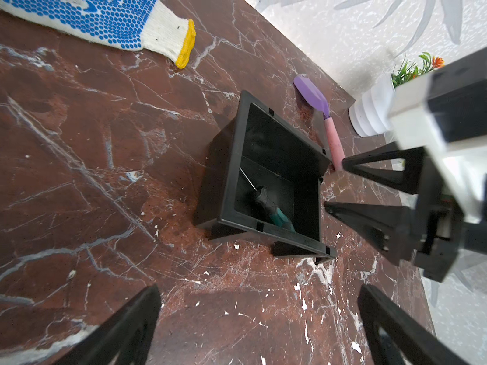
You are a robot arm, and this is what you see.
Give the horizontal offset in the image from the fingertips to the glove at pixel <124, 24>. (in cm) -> Left by 13.5 cm
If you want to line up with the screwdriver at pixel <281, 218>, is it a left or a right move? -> Right
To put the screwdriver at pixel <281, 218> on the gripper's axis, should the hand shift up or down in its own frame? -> Down
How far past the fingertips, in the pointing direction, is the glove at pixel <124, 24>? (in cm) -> 19.7 cm
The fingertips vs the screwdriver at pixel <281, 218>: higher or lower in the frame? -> Lower
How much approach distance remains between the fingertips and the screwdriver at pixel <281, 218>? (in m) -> 0.146 m
